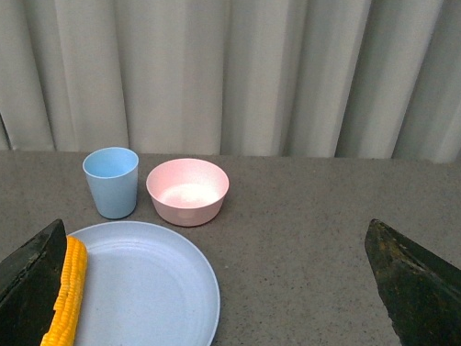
Would you need to add to the corn at (59, 340)'s x-coordinate to reach the centre's x? yes
If the two vertical halves of the frame changed places, would the part of the plate at (151, 300) be found to the left of the centre line? no
